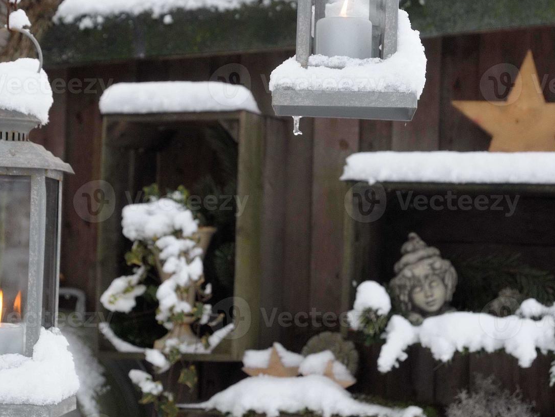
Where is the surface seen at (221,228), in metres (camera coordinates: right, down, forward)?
(-0.17, 0.06, 5.36)

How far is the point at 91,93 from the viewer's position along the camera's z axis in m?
6.05

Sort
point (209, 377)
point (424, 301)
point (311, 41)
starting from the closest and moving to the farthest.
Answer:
point (311, 41) → point (424, 301) → point (209, 377)

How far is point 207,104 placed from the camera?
491 cm

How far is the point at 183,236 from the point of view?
191 inches

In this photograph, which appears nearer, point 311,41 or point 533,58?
point 311,41

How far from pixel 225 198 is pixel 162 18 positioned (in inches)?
23.0

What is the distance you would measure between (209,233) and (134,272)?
0.26 metres

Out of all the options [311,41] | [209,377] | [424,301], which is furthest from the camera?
[209,377]

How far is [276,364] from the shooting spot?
4853 mm

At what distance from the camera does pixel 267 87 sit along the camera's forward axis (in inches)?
219

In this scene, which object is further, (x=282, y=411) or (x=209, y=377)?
(x=209, y=377)

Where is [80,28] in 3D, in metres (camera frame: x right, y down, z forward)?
(-0.63, -0.58, 5.61)

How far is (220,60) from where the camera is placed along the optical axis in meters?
5.67

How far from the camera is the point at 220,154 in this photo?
5.38 metres

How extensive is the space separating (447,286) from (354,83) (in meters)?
2.63

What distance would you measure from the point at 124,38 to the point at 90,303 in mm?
1009

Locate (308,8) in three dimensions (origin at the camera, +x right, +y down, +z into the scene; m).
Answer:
(0.04, -0.25, 2.19)

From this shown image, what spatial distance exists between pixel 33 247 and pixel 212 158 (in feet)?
9.88

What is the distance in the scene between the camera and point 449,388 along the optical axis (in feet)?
16.8

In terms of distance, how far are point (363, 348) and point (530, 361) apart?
111 cm

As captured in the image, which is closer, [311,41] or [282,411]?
[311,41]

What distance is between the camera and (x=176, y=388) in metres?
5.30
